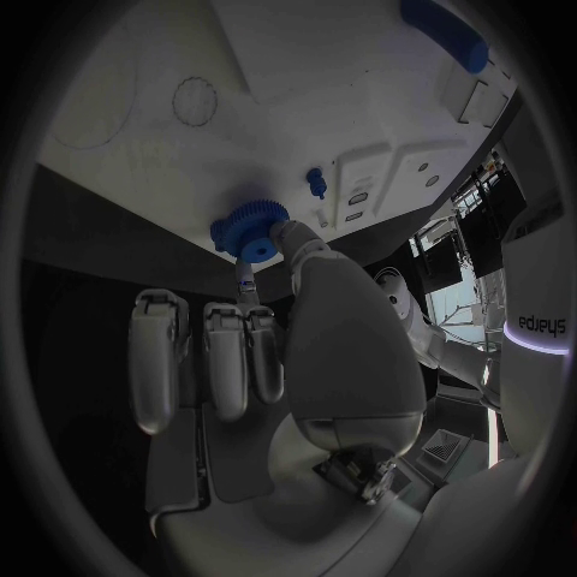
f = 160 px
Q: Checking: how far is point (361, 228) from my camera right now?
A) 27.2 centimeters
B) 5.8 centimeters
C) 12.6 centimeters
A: A
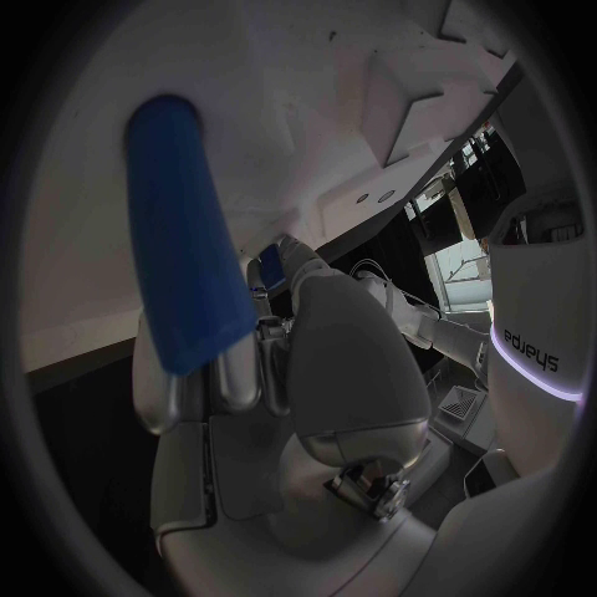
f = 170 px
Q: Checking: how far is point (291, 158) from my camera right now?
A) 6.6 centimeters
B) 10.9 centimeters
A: A
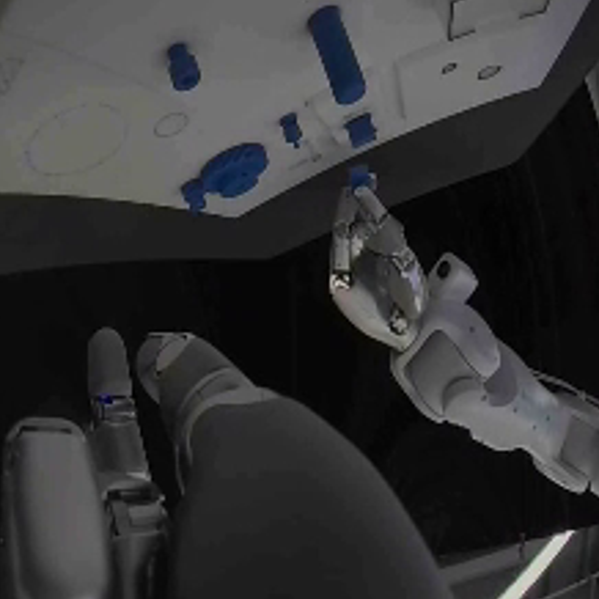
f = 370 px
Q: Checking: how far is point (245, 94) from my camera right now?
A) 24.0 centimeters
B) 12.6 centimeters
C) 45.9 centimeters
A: A
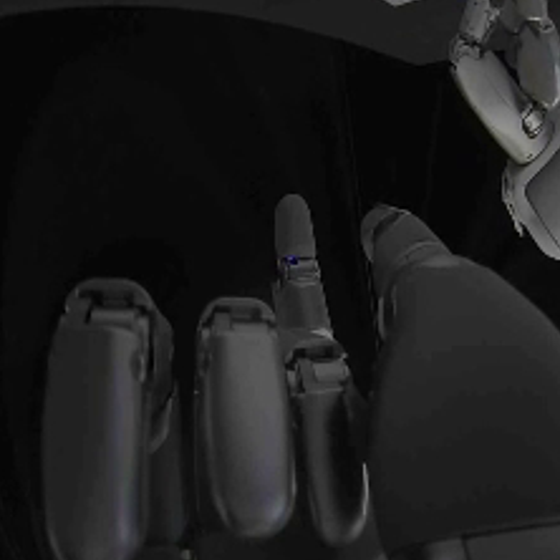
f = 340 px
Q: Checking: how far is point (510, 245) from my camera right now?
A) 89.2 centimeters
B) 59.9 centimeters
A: A
